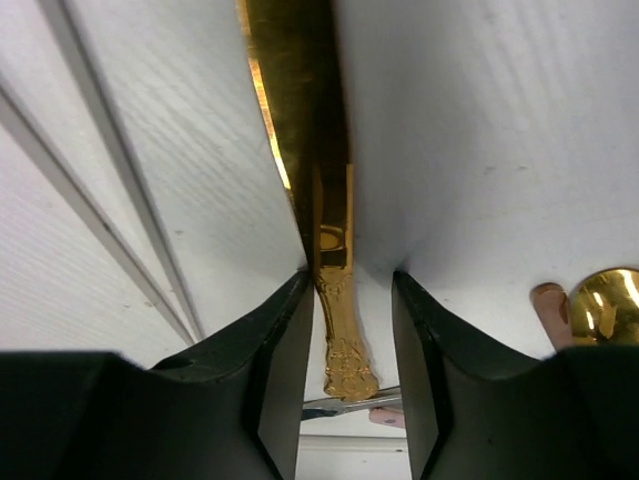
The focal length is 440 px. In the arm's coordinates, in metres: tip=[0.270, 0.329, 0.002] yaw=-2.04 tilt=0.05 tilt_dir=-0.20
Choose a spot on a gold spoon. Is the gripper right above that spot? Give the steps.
Gold spoon: at (621, 306)
Where the gripper would land: (351, 281)
Gap right in the image ≈ 0.090 m
Gap up in the image ≈ -0.004 m
Image right, in the arm's axes = (cos(yaw), sin(yaw)) = (cos(-2.04), sin(-2.04)) = (-0.452, -0.892)
Image up, in the arm's axes = (-sin(yaw), cos(yaw)) = (0.892, -0.452)
Move = gap right · image right + gap up · image up = 0.090 · (-0.452, -0.892) + (-0.004) · (0.892, -0.452) = (-0.044, -0.078) m
Target = tip + move = (0.270, 0.329) + (-0.044, -0.078) = (0.226, 0.251) m
Distance to move = √((-0.044)² + (-0.078)²) = 0.090 m
Lined up (within 0.02 m)? 0.090 ≥ 0.02, so no
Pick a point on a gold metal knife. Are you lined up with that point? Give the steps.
Gold metal knife: at (291, 89)
Where the gripper would land: (351, 281)
Gap right in the image ≈ -0.012 m
Gap up in the image ≈ 0.074 m
Image right, in the arm's axes = (cos(yaw), sin(yaw)) = (cos(-2.04), sin(-2.04)) = (-0.452, -0.892)
Image up, in the arm's axes = (-sin(yaw), cos(yaw)) = (0.892, -0.452)
Move = gap right · image right + gap up · image up = -0.012 · (-0.452, -0.892) + 0.074 · (0.892, -0.452) = (0.071, -0.023) m
Target = tip + move = (0.270, 0.329) + (0.071, -0.023) = (0.341, 0.306) m
Distance to move = √(0.071² + (-0.023)²) = 0.075 m
Lined up (within 0.02 m)? 0.075 ≥ 0.02, so no
